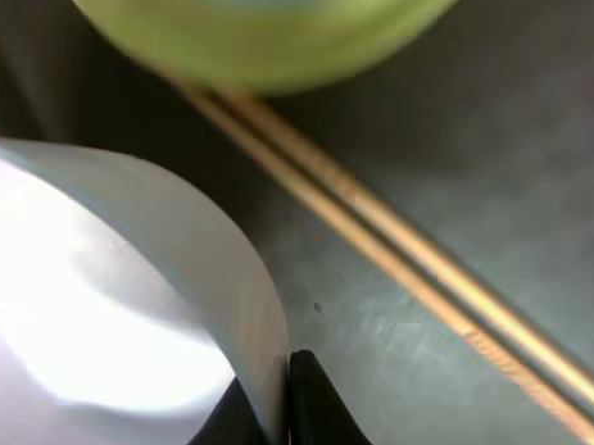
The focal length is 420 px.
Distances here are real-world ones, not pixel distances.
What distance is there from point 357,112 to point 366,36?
0.028 metres

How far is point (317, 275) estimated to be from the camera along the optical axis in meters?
0.180

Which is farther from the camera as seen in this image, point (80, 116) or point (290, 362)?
point (80, 116)

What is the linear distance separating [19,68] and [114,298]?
0.143 metres

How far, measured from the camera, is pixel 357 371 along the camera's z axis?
185mm

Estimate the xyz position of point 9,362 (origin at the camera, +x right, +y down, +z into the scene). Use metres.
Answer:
(-0.080, 0.039, 0.111)

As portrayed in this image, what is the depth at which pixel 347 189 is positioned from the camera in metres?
0.168

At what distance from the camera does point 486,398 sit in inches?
6.93

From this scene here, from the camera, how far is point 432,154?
0.528 feet

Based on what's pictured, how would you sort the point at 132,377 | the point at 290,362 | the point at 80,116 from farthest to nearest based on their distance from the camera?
the point at 80,116
the point at 132,377
the point at 290,362

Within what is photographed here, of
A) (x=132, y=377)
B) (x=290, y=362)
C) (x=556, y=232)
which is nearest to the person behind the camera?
(x=290, y=362)

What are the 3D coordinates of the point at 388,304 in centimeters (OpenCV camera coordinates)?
(3.8, 3.4, 17.6)

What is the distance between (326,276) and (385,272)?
0.025m

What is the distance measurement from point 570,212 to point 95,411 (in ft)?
0.568

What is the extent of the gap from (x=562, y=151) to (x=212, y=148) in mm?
133

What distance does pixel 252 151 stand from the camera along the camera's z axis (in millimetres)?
172

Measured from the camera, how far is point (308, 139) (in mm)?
168

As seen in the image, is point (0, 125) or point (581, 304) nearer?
point (581, 304)

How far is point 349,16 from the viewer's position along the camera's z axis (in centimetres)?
15.2

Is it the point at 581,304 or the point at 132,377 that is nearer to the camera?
the point at 132,377

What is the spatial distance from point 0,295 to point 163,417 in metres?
0.057

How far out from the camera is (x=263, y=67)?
0.153 meters

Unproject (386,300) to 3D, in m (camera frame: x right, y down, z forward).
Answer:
(0.037, 0.033, 0.176)
